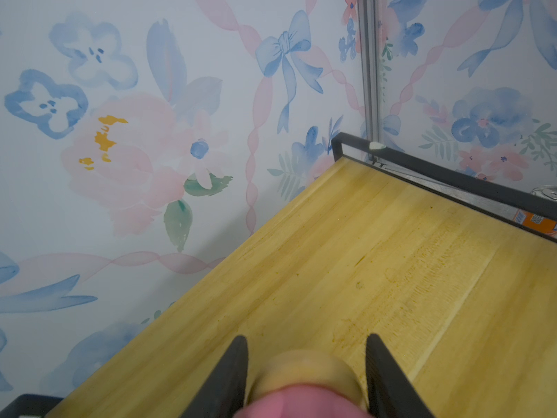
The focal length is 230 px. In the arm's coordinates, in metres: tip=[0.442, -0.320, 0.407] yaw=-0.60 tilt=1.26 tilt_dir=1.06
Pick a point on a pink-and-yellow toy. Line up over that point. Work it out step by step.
Pink-and-yellow toy: at (301, 383)
Spot straight below the gripper: (325, 377)
Gap right in the image ≈ 0.001 m
Gap up in the image ≈ -0.012 m
Image right, in the arm's axes = (cos(yaw), sin(yaw)) = (cos(-0.60), sin(-0.60)) = (0.825, -0.565)
Image up, in the arm's axes = (-sin(yaw), cos(yaw)) = (0.565, 0.825)
Move = gap right × image right + gap up × image up = 0.001 × (0.825, -0.565) + (-0.012) × (0.565, 0.825) = (-0.006, -0.010) m
Target = tip + move = (0.442, -0.320) + (-0.006, -0.010) = (0.436, -0.330) m
Length of the move = √((-0.006)² + (-0.010)²) = 0.012 m
Lined up to begin with (within 0.02 m)? 0.012 < 0.02, so yes
